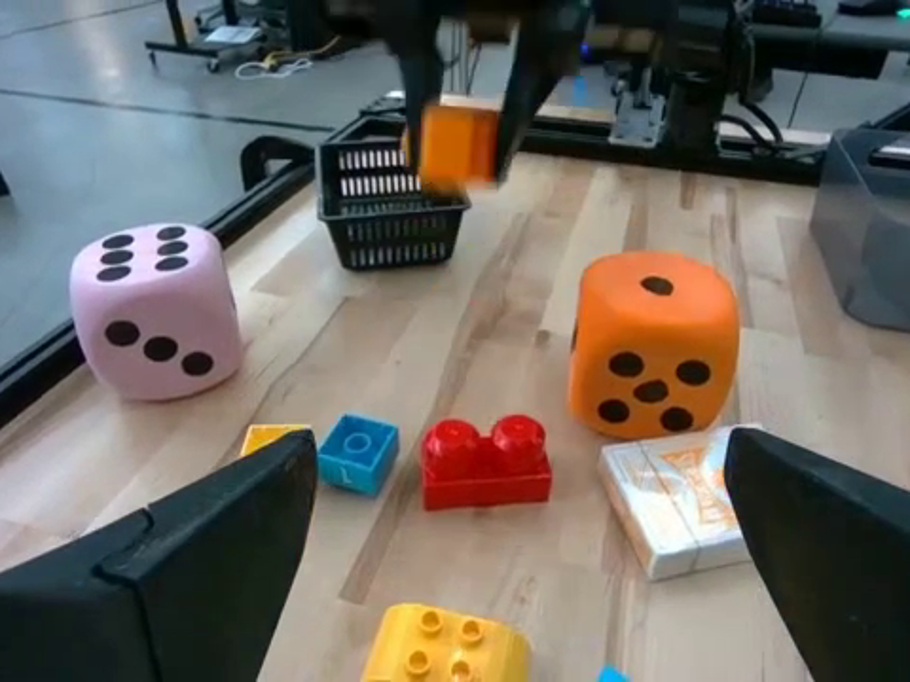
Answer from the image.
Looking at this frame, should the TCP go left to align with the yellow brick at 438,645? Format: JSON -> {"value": true}
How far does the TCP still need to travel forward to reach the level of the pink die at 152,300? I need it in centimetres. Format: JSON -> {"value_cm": 21.6}
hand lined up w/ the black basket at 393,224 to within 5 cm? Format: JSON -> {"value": false}
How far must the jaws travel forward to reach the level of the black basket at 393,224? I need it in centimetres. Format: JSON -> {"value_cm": 36.2}
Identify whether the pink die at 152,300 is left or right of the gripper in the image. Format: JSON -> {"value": "left"}
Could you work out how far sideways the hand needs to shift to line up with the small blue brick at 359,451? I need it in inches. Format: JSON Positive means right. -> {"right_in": -2.6}
